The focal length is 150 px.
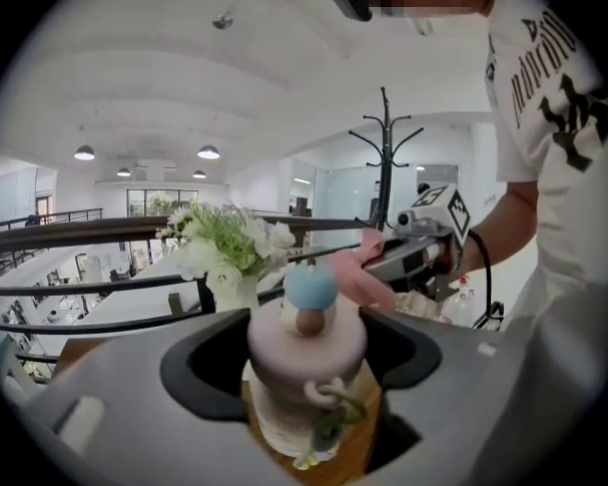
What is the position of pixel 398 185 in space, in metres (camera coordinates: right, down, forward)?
(2.135, -1.279, 2.971)

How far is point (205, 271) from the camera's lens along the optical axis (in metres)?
0.161

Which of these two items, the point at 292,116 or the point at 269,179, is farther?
the point at 269,179

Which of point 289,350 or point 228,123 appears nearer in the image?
point 289,350

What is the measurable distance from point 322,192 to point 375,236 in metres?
4.564

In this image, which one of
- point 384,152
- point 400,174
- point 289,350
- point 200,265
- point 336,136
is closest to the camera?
point 289,350

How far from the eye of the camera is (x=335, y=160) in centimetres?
394.4

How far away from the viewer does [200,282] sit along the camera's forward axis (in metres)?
0.543

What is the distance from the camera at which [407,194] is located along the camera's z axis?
2.851 meters

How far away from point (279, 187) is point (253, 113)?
7.199ft

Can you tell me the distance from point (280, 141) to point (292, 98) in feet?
3.140

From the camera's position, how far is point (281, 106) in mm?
2571

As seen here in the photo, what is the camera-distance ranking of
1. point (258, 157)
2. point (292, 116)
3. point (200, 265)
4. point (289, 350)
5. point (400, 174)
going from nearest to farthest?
point (289, 350) < point (200, 265) < point (292, 116) < point (400, 174) < point (258, 157)

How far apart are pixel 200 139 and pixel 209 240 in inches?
232.64

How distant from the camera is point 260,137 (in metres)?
3.269

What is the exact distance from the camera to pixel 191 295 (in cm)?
181.6

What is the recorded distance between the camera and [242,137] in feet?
13.330

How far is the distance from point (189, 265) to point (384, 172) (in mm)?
855

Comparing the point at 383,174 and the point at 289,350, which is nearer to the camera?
the point at 289,350

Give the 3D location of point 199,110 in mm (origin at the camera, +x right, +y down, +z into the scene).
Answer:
(-2599, -3267, 2528)

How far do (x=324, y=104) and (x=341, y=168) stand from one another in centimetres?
230.3

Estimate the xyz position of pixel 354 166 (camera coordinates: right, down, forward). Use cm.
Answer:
(134.5, -203.3, 366.6)

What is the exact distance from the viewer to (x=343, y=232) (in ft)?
13.333
